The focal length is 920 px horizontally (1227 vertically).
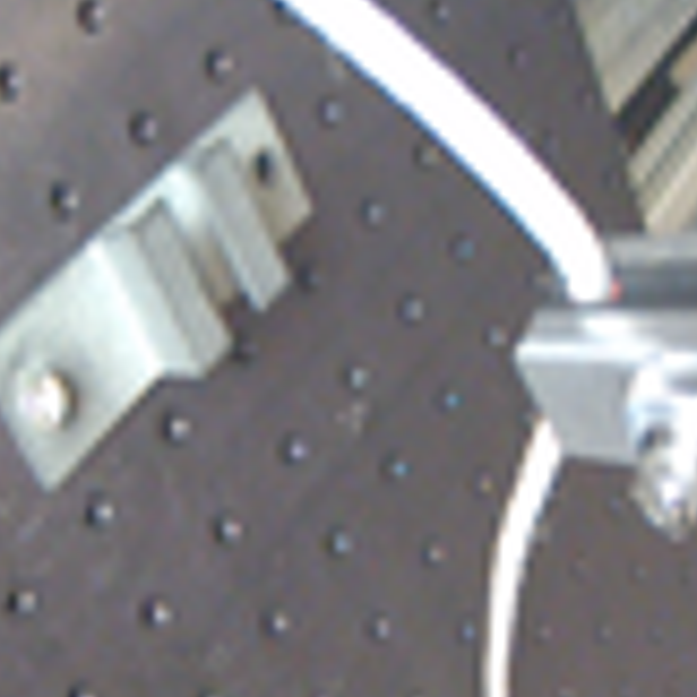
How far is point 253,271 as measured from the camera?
8.08 inches

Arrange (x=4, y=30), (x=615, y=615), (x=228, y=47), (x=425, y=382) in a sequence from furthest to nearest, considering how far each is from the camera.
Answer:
(x=615, y=615), (x=425, y=382), (x=228, y=47), (x=4, y=30)

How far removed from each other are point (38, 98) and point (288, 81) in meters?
0.069

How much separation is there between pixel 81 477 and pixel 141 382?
22mm

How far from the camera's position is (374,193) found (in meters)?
0.258

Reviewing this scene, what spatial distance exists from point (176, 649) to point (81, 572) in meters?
0.030

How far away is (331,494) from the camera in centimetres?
24.9

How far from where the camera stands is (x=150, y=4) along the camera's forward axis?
0.712 feet

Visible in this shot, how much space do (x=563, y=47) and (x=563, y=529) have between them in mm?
125

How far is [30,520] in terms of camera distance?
0.657ft

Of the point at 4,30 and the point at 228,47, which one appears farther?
the point at 228,47

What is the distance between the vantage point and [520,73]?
0.293m

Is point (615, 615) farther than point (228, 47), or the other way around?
point (615, 615)

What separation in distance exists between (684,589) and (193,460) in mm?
219

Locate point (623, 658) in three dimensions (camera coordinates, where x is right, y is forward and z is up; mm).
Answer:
(103, 325, -87)

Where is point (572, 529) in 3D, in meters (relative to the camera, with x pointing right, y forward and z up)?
(0.077, 0.308, -0.047)

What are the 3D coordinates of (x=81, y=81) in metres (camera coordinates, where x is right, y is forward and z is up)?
(-0.063, 0.207, 0.047)

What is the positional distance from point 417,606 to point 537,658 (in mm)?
57

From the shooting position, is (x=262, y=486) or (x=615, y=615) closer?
(x=262, y=486)

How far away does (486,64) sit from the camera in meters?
0.283

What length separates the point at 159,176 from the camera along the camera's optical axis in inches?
8.62

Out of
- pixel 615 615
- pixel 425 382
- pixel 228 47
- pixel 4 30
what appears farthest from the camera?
pixel 615 615

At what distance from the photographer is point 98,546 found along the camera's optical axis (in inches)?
8.27
